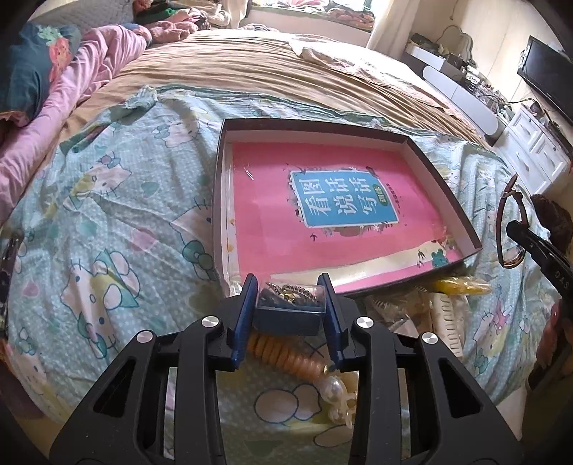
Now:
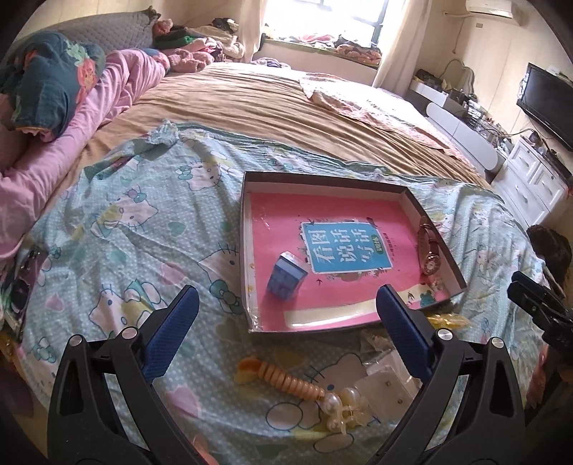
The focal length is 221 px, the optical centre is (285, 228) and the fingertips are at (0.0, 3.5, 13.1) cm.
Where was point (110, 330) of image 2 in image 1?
[79, 311]
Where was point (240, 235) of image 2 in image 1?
[218, 188]
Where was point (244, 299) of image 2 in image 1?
[220, 261]
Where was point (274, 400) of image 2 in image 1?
[263, 386]
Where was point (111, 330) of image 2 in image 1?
[80, 311]
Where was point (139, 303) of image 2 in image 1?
[106, 275]
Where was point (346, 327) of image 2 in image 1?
[349, 292]
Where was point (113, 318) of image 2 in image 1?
[80, 297]
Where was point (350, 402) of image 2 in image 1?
[355, 388]
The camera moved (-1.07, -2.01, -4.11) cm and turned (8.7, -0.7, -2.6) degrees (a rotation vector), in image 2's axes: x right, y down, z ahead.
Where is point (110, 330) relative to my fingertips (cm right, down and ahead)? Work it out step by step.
Same point in image 1: (79, 311)
Lens distortion: too large to triangulate
Depth by eye ≈ 15.4 cm
Right of the camera ≈ -18.0 cm
Down from the camera ≈ 10.5 cm
Offset = (right, down, depth) − fingertips = (-18.0, 10.5, 15.4) − (0.0, 3.5, 13.1) = (-18.0, 7.0, 2.3) cm
Between the fingers? no
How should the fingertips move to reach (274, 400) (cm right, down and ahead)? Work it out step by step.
Same point in image 1: (263, 386)
Lens distortion: too large to triangulate
Depth by eye ≈ 15.2 cm
Right of the camera ≈ -1.0 cm
Down from the camera ≈ 15.3 cm
Offset = (right, down, depth) − fingertips = (-1.0, 15.3, 15.2) − (0.0, 3.5, 13.1) = (-1.0, 11.8, 2.1) cm
Between the fingers? no
